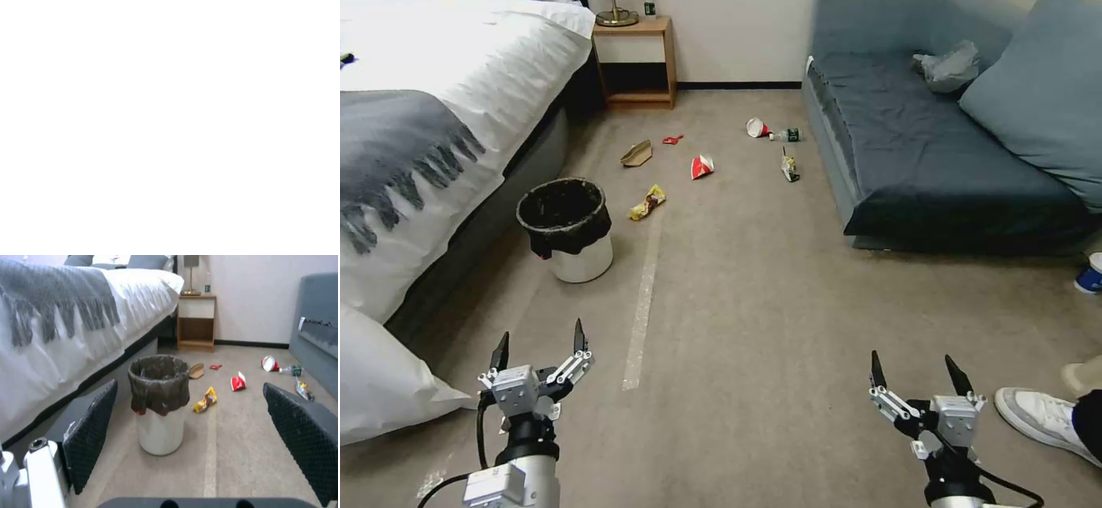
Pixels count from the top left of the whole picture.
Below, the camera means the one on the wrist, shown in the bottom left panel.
| the spot at (314,379) range from camera (m) | 1.235 |
| the can seen at (158,403) → the spot at (197,444) length (m) | 0.261 |
| the can seen at (158,403) depth from viewpoint (m) | 0.585 |
| extra camera distance the spot at (130,304) compared to the spot at (216,458) (m) | 0.231 |
